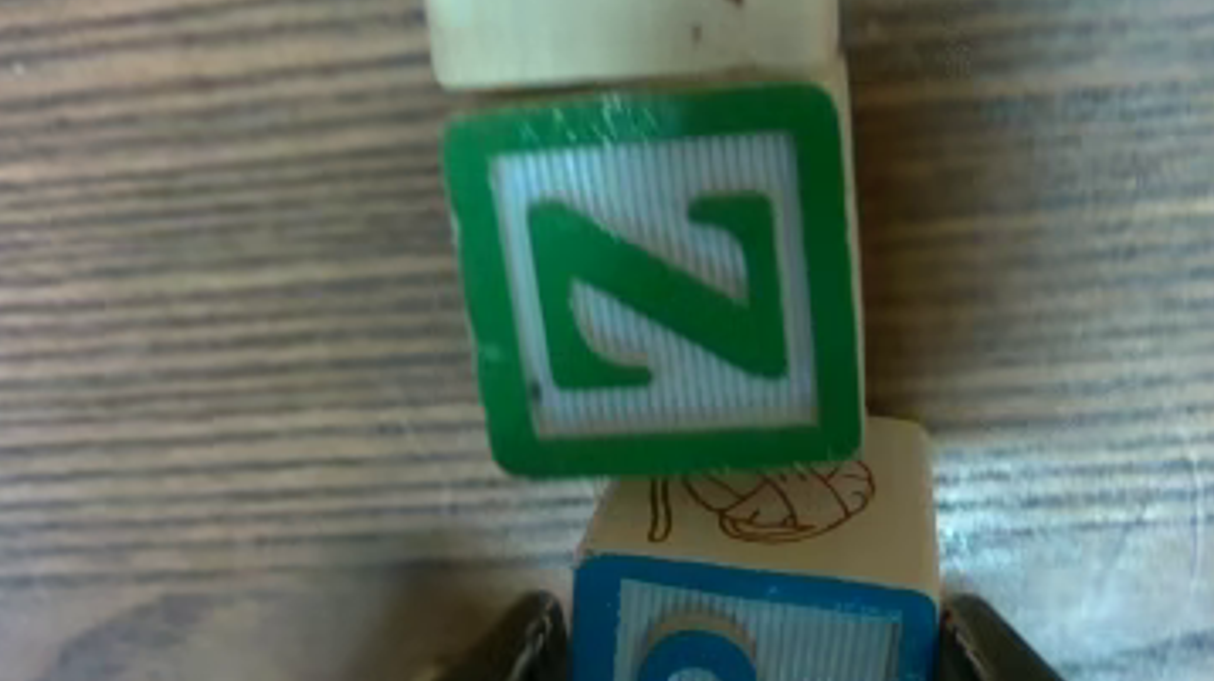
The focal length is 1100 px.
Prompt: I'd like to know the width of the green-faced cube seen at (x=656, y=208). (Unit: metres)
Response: Approximately 0.030 metres.

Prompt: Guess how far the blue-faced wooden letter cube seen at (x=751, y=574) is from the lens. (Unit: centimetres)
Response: 8.5 centimetres or so.

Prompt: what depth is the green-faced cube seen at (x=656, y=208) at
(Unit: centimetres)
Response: Maybe 8.2 centimetres.

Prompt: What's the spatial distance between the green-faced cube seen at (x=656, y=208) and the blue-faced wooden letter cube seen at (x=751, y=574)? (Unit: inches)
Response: The distance is about 1.2 inches.

